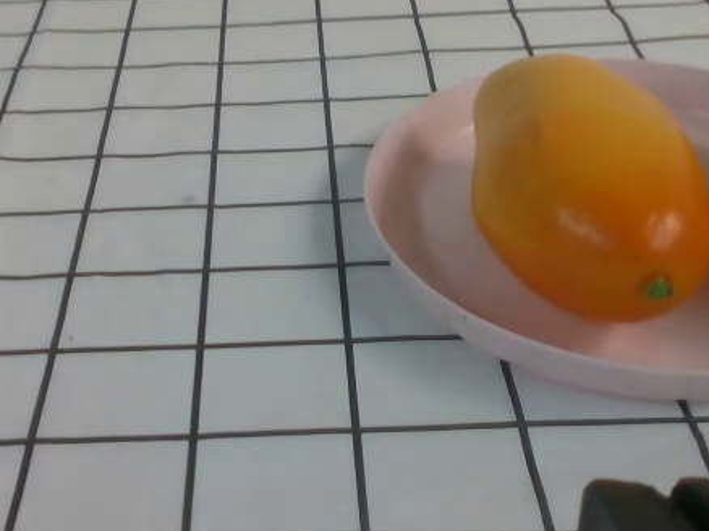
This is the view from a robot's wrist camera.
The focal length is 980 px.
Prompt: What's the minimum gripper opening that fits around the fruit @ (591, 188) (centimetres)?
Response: 7.0 cm

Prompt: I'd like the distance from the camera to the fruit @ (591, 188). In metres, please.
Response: 0.283 m

